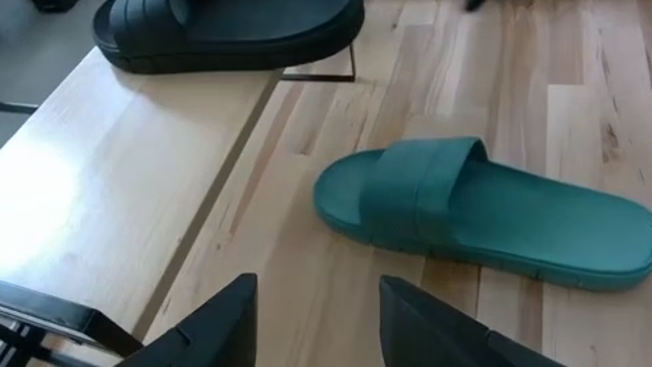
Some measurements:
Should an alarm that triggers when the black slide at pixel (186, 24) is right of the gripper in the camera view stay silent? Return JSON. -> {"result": "yes"}
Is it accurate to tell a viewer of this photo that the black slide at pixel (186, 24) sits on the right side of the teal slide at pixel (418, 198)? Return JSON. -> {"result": "no"}
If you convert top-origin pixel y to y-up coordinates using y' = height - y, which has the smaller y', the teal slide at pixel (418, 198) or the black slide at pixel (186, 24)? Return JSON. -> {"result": "the teal slide"}
